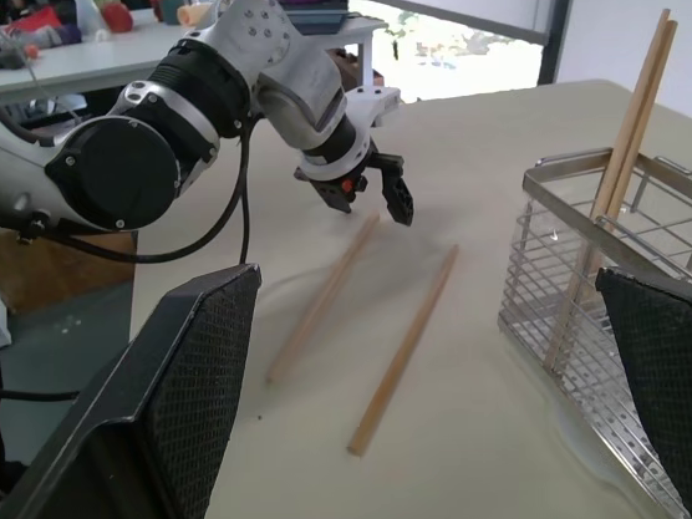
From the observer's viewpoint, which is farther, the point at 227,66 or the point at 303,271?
the point at 303,271

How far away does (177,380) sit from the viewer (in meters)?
0.07

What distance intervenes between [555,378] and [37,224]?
328mm

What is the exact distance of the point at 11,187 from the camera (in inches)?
10.23

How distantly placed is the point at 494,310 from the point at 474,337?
3.7 centimetres

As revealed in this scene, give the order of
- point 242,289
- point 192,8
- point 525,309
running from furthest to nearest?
point 192,8 → point 525,309 → point 242,289

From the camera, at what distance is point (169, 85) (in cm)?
29.6

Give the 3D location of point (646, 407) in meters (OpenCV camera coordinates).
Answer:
(0.052, 0.026, 0.084)

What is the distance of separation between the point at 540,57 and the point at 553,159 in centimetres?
103.9

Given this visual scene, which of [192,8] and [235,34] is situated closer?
[235,34]

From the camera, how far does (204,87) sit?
30.3cm

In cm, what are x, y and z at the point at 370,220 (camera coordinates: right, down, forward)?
(2.5, -4.0, 50.3)

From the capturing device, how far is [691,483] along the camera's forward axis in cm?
7.2

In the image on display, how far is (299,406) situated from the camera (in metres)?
0.33

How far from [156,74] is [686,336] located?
31.2cm

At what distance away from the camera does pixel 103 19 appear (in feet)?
4.01

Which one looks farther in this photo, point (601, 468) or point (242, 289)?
point (601, 468)

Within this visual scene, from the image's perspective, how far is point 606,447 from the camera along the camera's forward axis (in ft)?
0.93

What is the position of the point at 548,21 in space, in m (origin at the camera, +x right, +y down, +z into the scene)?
(0.482, -0.567, 1.141)

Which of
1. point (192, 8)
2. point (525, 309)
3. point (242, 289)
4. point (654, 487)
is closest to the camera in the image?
point (242, 289)

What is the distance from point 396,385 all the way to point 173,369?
11.48 inches

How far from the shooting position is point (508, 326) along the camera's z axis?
36.9cm

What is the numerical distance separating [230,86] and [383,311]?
0.670 ft
